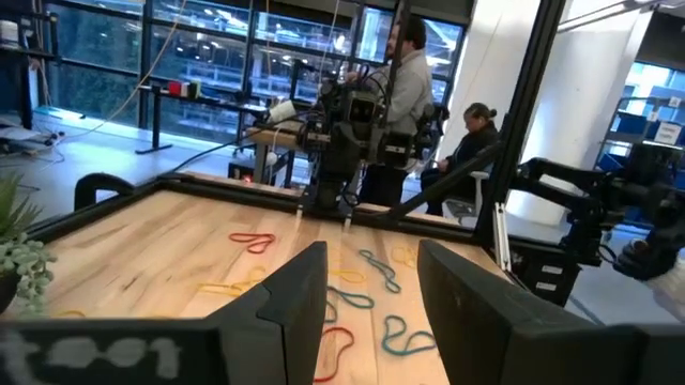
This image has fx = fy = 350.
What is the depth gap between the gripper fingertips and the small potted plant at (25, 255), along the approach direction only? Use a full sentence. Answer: Looking down the gripper's axis, the fingertips are behind the small potted plant at (25, 255) by 0.187 m.
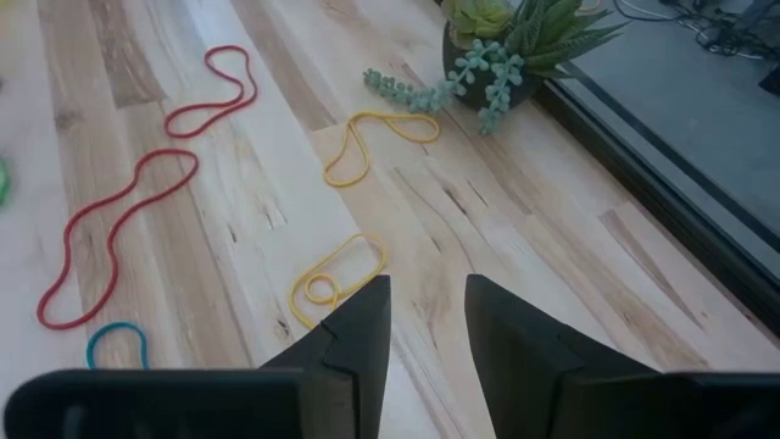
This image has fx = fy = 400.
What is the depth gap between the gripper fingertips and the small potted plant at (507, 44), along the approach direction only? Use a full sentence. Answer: Looking down the gripper's axis, the fingertips are behind the small potted plant at (507, 44) by 0.242 m.
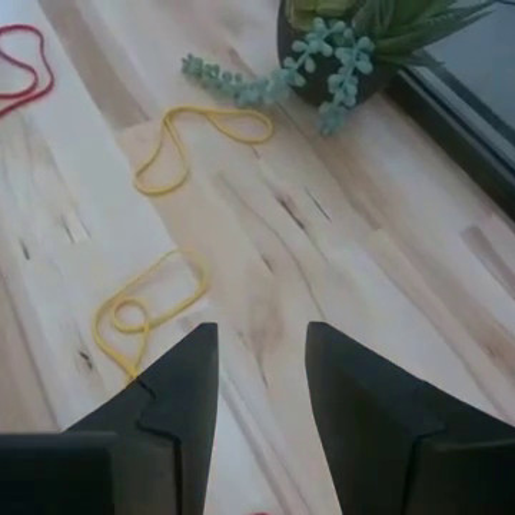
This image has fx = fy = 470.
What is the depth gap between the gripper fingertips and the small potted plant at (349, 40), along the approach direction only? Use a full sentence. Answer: Looking down the gripper's axis, the fingertips are behind the small potted plant at (349, 40) by 0.237 m.
